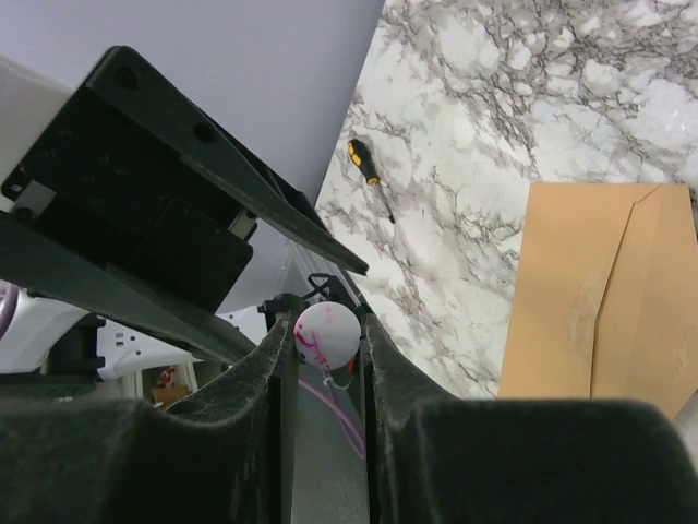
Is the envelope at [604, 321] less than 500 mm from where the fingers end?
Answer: Yes.
